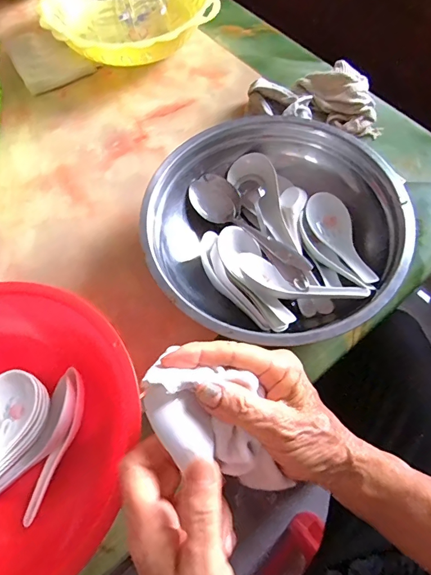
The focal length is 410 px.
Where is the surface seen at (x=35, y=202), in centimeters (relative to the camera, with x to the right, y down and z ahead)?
(-22.2, -10.5, 50.7)

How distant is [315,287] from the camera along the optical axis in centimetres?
39.1

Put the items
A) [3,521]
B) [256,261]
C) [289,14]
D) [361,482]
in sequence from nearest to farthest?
[361,482] < [3,521] < [256,261] < [289,14]

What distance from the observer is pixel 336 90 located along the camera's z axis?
20.69 inches

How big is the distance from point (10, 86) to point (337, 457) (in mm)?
631

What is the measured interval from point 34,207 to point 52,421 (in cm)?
26.5

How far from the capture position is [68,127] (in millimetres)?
557

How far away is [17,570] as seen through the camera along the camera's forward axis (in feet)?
1.03

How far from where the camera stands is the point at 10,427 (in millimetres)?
361

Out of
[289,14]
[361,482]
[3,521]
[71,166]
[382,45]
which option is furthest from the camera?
[289,14]

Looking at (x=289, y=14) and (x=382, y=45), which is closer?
(x=382, y=45)

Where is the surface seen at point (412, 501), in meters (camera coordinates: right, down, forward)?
(0.135, 0.146, 0.280)

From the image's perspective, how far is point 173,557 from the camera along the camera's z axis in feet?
0.72

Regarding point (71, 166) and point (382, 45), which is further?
point (382, 45)

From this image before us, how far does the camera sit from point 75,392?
0.38 m

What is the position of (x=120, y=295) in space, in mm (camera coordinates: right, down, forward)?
(-105, 8, 456)

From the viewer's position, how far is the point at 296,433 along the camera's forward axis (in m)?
0.25

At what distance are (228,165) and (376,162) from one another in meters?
0.17

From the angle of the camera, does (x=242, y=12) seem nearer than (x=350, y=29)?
Yes

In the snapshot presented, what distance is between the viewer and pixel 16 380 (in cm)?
36.8

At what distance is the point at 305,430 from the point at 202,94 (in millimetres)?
486

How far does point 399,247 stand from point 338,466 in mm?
218

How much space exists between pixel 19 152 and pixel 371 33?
0.97m
